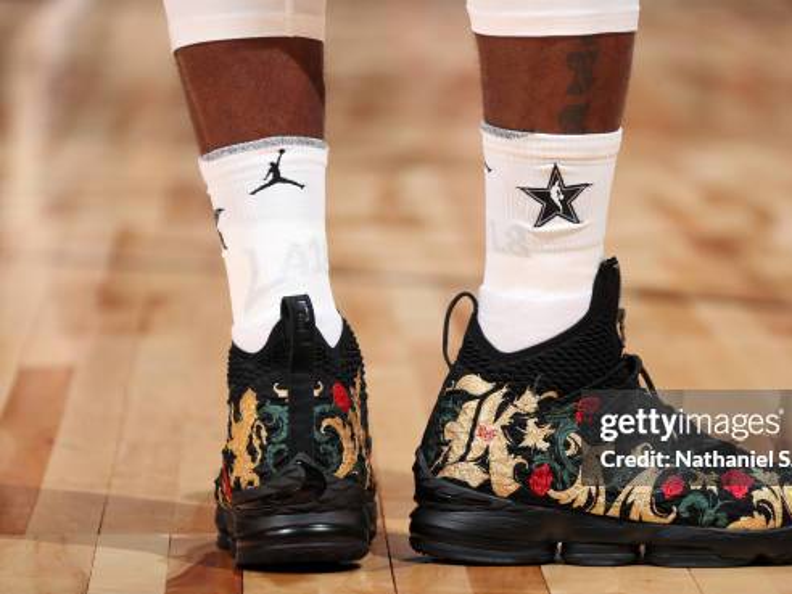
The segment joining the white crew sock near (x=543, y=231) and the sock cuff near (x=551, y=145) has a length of 0.07 m.
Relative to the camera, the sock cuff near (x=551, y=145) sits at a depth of 2.05 m.
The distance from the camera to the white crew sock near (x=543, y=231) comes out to 2.07 m.
